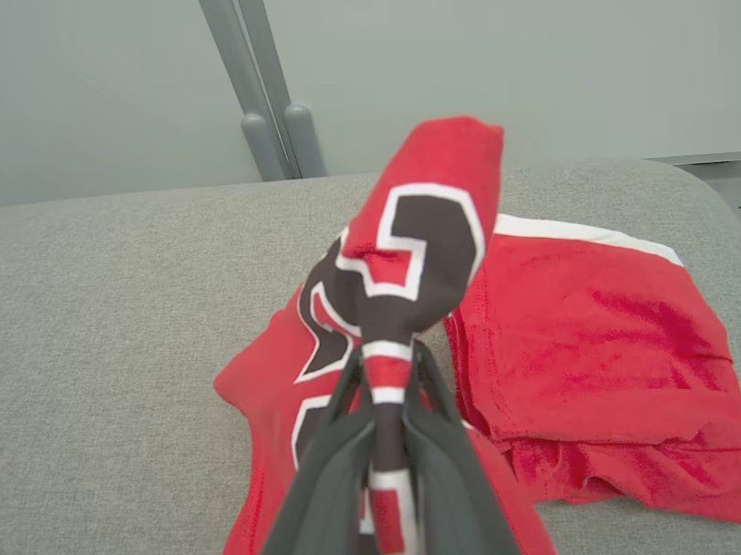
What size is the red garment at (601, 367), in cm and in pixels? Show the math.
Actual size ≈ 16.0 cm
Edge pixels: (452, 348), (738, 385)
Size in the image = sqrt((738 - 452)^2 + (385 - 348)^2) = 288 px
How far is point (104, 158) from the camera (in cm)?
67.0
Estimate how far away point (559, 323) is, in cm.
25.7
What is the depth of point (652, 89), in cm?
56.8
